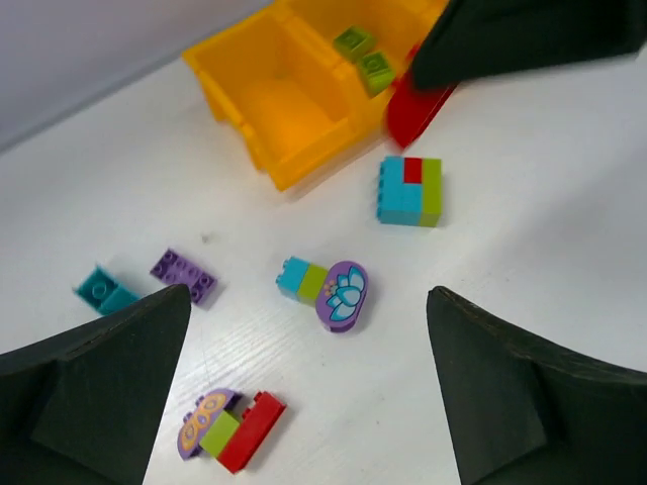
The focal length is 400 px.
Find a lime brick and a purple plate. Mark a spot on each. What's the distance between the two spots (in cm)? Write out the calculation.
Lime brick: pixel (313, 280), depth ≈ 36.1 cm
Purple plate: pixel (340, 298), depth ≈ 35.2 cm
Offset across the image ≈ 2.8 cm
Depth offset = 36.1 − 35.2 = 0.9 cm
Total distance = √(offset across the image² + depth offset²) = √(2.8² + 0.9²) = 2.9 cm
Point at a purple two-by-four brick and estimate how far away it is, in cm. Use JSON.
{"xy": [174, 270], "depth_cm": 38.5}
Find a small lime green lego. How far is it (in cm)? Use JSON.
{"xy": [356, 42], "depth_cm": 48.5}
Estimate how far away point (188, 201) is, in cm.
43.7
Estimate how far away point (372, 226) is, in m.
0.412
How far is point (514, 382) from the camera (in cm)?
8.1
